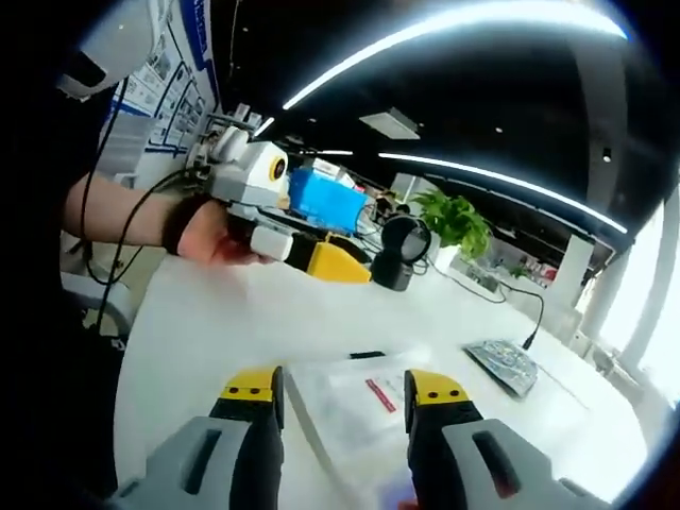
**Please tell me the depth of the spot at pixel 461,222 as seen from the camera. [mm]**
769 millimeters

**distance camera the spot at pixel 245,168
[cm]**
17.1 centimeters

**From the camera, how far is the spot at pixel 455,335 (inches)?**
12.5 inches

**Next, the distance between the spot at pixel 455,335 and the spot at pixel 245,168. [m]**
0.356 meters

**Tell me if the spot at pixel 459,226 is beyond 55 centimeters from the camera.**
Yes

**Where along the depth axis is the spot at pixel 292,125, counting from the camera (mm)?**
5339 millimeters

